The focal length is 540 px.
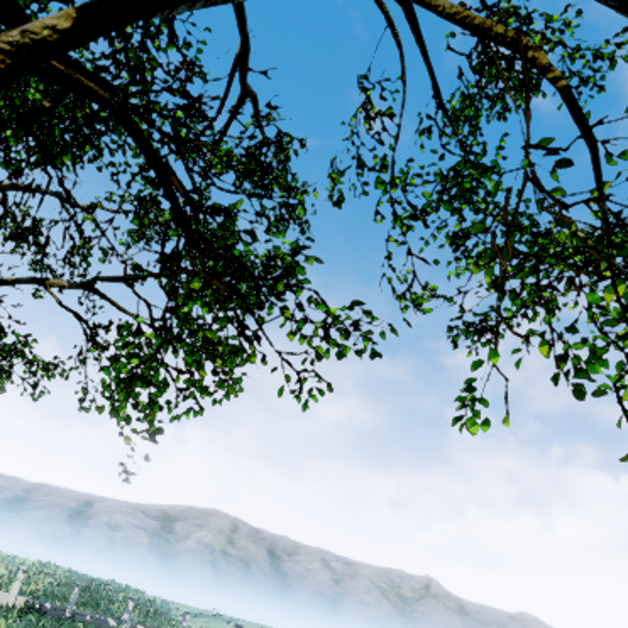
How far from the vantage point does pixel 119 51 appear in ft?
43.5

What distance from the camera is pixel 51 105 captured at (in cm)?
887

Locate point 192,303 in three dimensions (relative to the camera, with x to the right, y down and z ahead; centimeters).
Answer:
(-227, -11, 994)

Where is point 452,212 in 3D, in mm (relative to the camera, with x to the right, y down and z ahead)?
(4165, -2914, 17476)

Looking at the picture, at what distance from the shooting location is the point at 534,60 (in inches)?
224

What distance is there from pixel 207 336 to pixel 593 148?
22.8 ft

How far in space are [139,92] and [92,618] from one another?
27.5m

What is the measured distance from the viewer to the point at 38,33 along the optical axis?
19.6ft

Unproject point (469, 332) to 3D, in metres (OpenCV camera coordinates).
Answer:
(5.37, 0.83, 19.42)

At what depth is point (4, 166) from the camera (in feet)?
43.8

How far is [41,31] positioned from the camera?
599 cm

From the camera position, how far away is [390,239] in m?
14.7

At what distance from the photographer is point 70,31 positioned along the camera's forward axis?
6052 millimetres

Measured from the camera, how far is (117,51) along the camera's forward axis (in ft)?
43.5

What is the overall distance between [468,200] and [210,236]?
32.3 ft

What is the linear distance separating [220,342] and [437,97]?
9513 mm
